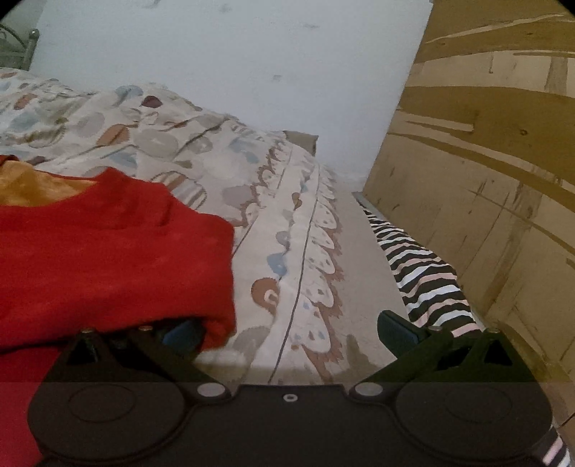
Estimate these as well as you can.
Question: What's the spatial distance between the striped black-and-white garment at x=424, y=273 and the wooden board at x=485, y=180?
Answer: ~42.8 cm

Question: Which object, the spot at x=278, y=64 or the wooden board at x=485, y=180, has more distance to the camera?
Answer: the spot at x=278, y=64

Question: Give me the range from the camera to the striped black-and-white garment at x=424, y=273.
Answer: ~41.2 cm

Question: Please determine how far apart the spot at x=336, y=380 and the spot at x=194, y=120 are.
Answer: ~49.3 cm

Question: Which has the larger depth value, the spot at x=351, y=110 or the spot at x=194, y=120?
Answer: the spot at x=351, y=110

